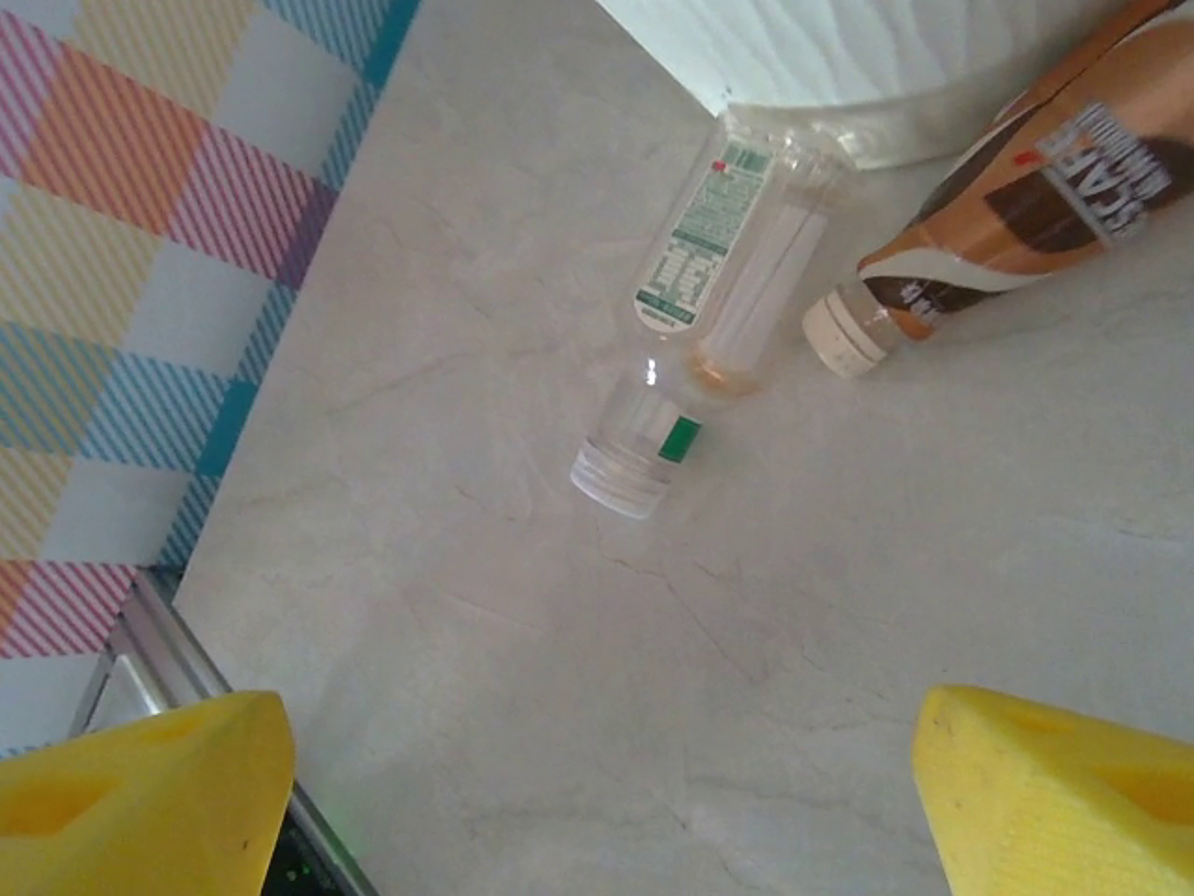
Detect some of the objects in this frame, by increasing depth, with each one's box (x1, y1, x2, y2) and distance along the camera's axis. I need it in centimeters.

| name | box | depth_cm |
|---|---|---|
| white plastic container | [599, 0, 1123, 168] | 24.3 |
| clear plastic bottle | [571, 110, 853, 519] | 27.3 |
| colorful checkered cloth | [0, 0, 418, 657] | 50.3 |

